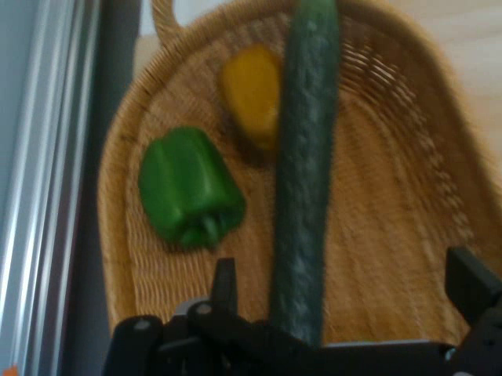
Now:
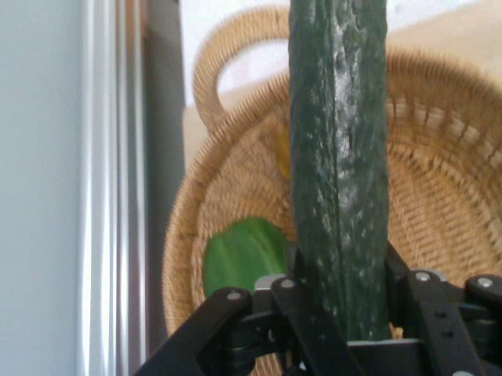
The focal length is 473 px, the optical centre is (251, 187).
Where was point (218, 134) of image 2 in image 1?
[170, 48]
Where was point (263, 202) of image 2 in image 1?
[202, 124]
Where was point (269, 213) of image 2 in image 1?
[207, 133]
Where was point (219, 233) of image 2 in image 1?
[158, 141]
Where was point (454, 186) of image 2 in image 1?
[367, 123]
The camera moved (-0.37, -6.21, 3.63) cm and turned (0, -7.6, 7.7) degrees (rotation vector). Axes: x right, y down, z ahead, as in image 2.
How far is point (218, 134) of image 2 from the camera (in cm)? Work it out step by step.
Same point in image 1: (170, 48)
Lens distortion: small
Corrected for the turn = (170, 48) rotated by (0, 7.6, -7.7) degrees = (216, 58)
Parallax in y = 58 - 134 = -76 px
Pixels from centre = 58 - 187 = -129 px
Depth = (focal length * move down - pixels from centre * move ahead) / parallax = (473 * (-6.21) - (-129) * 3.63) / (-76) = (-2937.33 - (-468.27)) / (-76) = -2469.06 / (-76) = 32.5 cm
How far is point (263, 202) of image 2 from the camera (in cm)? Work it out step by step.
Same point in image 1: (202, 124)
Lens distortion: small
Corrected for the turn = (202, 124) rotated by (0, 7.6, -7.7) degrees = (257, 127)
Parallax in y = 127 - 202 = -75 px
Pixels from centre = 127 - 187 = -60 px
Depth = (focal length * move down - pixels from centre * move ahead) / parallax = (473 * (-6.21) - (-60) * 3.63) / (-75) = (-2937.33 - (-217.8)) / (-75) = -2719.53 / (-75) = 36.3 cm
